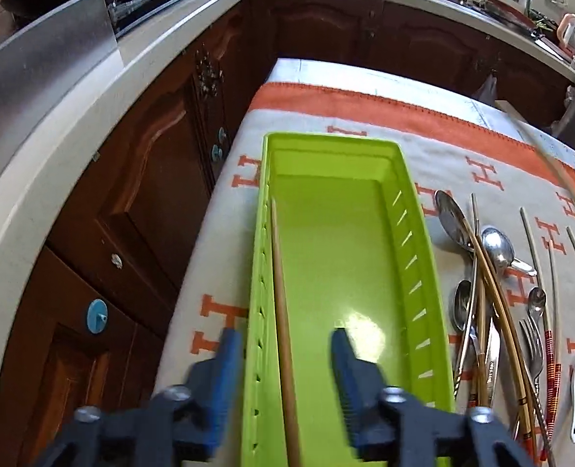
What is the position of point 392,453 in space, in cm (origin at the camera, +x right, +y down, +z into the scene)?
(2.7, 5.3, 5.7)

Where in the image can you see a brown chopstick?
(285, 346)

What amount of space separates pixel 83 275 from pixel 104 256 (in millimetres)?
39

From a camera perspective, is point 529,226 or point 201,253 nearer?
point 201,253

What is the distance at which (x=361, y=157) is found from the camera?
0.263m

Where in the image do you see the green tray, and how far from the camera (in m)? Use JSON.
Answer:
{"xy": [425, 312], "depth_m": 0.180}

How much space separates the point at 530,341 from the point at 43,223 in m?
0.409

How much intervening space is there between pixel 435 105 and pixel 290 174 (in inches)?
11.21

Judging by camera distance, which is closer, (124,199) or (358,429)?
(358,429)

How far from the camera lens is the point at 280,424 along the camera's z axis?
0.531 ft

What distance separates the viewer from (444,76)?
77.1 centimetres

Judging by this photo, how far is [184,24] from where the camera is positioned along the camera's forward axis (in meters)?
0.322

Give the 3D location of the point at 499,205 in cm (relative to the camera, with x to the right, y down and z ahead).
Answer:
(24.0, -3.8, 28.2)

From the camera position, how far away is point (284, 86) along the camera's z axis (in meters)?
0.381

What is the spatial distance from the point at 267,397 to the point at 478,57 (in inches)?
40.52

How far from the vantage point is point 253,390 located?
0.476 ft

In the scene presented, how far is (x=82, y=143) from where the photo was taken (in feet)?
0.647

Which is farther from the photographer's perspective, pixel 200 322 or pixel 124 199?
pixel 124 199

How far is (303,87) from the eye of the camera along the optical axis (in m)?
0.379
